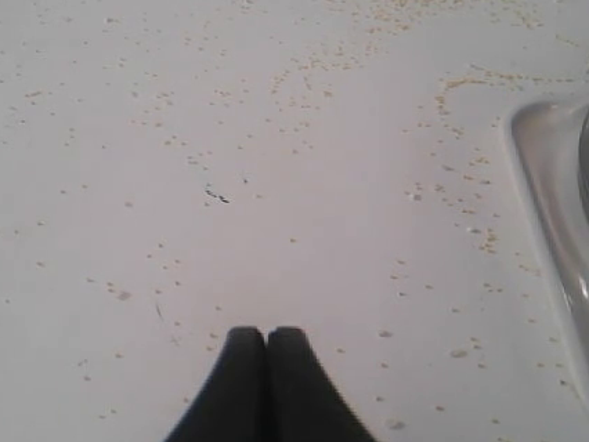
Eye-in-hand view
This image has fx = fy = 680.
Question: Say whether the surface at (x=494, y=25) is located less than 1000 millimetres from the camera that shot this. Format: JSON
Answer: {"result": true}

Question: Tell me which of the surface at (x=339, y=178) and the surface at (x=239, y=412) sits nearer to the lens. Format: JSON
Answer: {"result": "surface at (x=239, y=412)"}

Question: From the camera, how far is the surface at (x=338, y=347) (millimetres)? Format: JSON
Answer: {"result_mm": 265}

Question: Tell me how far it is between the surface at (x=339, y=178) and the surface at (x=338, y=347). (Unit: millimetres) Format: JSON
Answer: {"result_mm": 95}

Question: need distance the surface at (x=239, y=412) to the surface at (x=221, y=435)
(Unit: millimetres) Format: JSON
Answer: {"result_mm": 6}

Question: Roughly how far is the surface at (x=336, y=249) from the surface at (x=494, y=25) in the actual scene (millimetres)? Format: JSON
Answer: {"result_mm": 208}

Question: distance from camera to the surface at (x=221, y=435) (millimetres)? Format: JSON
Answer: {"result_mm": 82}

